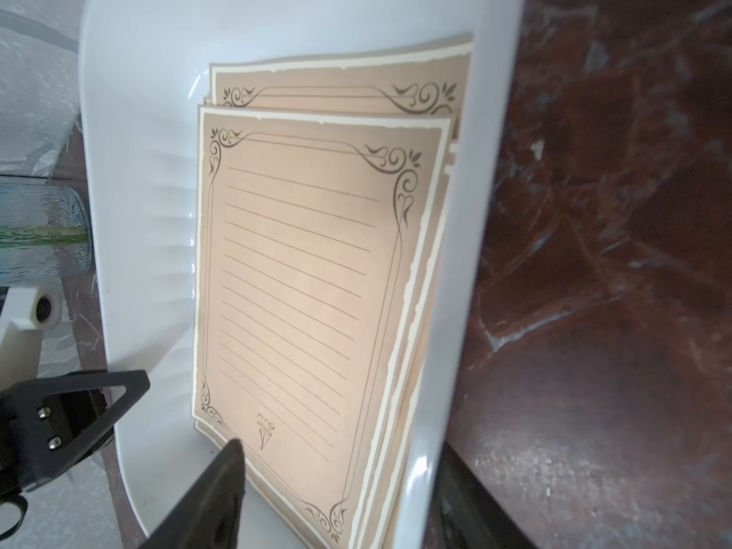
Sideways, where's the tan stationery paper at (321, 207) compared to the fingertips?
Left 0.8 cm
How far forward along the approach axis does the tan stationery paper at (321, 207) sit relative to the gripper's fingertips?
Around 9.9 cm
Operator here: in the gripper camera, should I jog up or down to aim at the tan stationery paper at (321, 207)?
Up
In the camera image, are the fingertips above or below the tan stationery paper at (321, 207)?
Below
